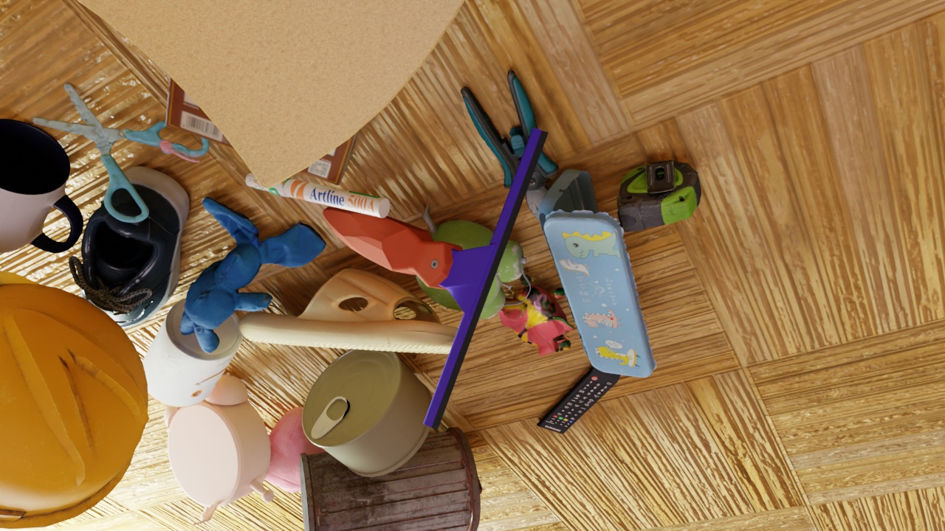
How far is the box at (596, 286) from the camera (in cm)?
59.5
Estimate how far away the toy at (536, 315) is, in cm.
67.5
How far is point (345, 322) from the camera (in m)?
0.634
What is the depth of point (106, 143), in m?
0.550
